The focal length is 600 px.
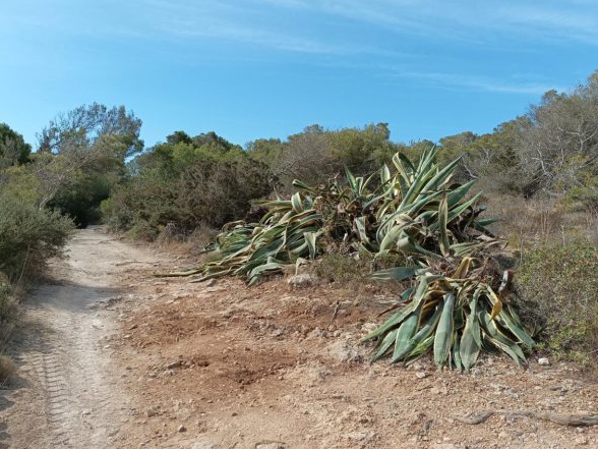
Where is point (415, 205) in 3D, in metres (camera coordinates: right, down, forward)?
(1.36, -0.23, 6.98)

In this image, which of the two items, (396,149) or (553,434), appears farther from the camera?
(396,149)

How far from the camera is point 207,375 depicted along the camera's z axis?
4891 mm

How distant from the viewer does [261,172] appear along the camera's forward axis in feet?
45.5

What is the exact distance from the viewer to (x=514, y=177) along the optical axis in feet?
55.7

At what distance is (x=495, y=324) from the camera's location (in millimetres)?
4821

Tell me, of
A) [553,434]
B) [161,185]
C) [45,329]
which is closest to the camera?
[553,434]

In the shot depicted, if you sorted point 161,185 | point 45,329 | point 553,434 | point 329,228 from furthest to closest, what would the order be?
point 161,185, point 329,228, point 45,329, point 553,434

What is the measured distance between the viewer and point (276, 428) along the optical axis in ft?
12.9

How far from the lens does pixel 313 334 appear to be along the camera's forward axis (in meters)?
5.60

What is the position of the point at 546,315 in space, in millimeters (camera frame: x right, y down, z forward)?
(1964, 717, 4759)

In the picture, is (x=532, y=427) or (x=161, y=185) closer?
(x=532, y=427)

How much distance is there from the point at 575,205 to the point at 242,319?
8.24m

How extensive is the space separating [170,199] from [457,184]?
8449 mm

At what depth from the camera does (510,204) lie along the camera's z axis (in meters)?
14.1

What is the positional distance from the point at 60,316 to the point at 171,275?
253 centimetres

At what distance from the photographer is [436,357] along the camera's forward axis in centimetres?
461

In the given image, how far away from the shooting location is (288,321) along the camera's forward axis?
6.08 meters

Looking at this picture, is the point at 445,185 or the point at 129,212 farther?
the point at 129,212

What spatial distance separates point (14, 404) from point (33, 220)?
4.37 meters

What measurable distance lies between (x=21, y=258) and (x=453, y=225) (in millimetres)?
5594

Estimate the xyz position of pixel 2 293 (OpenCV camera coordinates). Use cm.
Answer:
(-306, 71, 616)

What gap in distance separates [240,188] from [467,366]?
924 centimetres
